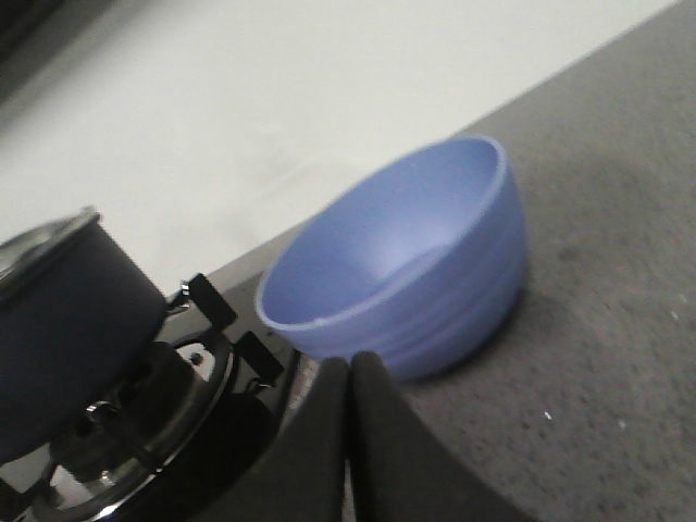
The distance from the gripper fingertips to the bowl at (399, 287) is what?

88 millimetres

